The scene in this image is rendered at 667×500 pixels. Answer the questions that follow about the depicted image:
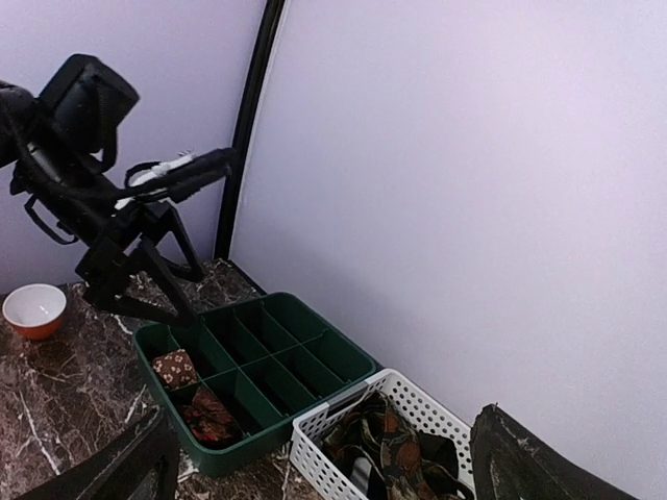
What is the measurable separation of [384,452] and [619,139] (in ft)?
1.64

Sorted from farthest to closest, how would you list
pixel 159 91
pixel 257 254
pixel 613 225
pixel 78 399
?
pixel 257 254, pixel 159 91, pixel 78 399, pixel 613 225

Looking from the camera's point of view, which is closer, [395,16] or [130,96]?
[130,96]

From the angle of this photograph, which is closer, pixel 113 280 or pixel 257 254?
pixel 113 280

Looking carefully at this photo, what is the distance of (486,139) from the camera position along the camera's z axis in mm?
445

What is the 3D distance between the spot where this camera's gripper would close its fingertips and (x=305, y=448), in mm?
348

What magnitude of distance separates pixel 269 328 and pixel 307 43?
568mm

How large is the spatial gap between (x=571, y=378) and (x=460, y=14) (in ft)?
1.80

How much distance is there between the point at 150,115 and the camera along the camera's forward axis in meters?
0.64

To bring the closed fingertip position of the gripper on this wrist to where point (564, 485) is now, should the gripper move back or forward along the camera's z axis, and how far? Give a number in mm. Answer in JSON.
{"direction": "back", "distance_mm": 43}

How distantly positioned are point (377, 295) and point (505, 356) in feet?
0.78

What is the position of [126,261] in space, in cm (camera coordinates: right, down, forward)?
(-13.8, 0.8, 22.4)

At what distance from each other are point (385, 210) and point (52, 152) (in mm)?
477

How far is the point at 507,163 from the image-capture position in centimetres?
42.9

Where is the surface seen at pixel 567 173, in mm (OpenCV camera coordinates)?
(309, -98, 374)

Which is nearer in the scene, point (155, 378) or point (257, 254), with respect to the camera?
point (155, 378)

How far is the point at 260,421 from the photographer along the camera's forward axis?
454 mm

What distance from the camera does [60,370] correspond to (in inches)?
16.65

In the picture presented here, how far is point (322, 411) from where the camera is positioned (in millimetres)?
431

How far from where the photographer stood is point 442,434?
1.539 ft

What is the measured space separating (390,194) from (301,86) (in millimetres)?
309

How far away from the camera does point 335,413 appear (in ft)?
1.50

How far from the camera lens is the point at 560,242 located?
39.1 cm

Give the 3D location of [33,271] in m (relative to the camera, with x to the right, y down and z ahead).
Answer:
(-0.604, 0.043, 0.573)

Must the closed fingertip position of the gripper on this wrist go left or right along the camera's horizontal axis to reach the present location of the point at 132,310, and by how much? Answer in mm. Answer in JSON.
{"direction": "left", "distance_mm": 144}

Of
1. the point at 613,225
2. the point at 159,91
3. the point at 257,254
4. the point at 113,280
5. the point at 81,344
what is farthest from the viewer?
the point at 257,254

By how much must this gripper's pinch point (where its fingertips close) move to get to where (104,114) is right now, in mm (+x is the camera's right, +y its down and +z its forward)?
(-165, -155, 127)
